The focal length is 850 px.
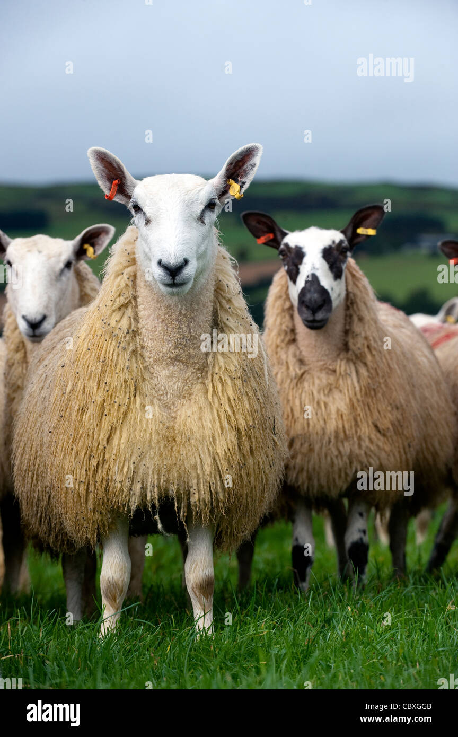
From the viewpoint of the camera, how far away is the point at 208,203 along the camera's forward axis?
3.76m

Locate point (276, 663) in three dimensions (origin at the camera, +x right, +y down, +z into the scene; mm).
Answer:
(188, 1154, 3334)

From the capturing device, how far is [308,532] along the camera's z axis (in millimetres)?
4887

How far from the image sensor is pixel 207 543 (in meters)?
3.83

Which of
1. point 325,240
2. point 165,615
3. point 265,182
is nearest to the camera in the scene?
point 165,615

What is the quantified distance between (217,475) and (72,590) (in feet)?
4.51

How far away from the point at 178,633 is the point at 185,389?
105cm

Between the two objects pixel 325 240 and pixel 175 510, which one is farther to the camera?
pixel 325 240

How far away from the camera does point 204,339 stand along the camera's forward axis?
3840 mm

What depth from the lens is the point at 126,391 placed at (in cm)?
374

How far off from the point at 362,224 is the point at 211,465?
7.47ft

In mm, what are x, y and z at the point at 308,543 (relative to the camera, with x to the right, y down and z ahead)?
(453, 995, 4840)

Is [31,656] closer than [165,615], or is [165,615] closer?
[31,656]

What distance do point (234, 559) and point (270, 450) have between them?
3953 mm

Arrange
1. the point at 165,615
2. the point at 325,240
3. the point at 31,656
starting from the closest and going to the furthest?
the point at 31,656 < the point at 165,615 < the point at 325,240

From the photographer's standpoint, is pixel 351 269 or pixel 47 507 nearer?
pixel 47 507

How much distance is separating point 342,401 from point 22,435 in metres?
1.76

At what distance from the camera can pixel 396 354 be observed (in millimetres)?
5105

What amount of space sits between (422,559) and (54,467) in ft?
13.4

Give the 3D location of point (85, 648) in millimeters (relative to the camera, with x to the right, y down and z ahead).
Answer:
(-577, 1123, 3414)

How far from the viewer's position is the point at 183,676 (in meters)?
3.19

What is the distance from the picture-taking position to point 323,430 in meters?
4.75

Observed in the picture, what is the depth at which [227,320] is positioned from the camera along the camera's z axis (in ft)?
12.9
